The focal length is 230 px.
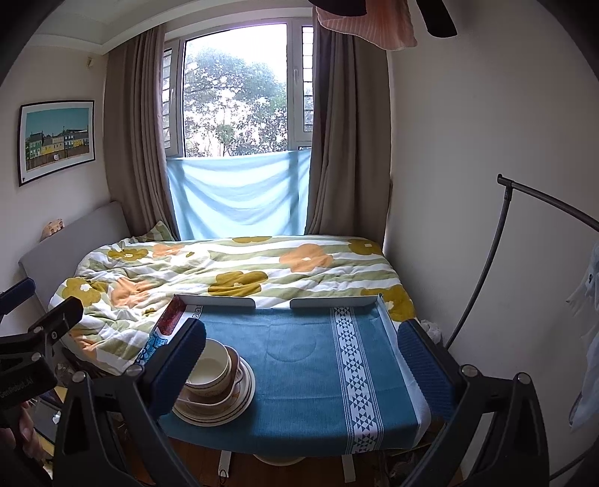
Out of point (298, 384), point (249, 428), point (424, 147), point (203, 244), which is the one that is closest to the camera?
point (249, 428)

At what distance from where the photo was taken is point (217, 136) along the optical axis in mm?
1571

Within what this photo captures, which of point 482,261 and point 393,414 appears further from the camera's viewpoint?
point 482,261

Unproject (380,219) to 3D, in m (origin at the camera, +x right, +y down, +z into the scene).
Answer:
(0.581, -0.256, 1.588)

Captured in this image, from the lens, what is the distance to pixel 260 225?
6.054 feet

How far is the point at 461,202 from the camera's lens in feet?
2.376

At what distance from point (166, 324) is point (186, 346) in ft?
2.011

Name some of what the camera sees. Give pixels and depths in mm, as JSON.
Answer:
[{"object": "bowl", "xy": [212, 365], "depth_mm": 410}, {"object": "black curved rack pole", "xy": [487, 270], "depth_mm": 439}]

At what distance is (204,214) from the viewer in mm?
1792

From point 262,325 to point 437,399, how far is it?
22.83 inches

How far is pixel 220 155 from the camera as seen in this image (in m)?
1.637

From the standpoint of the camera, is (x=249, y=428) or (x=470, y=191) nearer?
(x=249, y=428)

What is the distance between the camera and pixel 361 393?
0.411m

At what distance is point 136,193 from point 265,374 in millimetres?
1874

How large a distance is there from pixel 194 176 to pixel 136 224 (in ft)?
2.292

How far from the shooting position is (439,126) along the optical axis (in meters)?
0.789

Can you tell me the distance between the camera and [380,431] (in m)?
0.320

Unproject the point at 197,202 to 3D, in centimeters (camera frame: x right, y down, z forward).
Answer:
(-85.8, -44.0, 174.5)
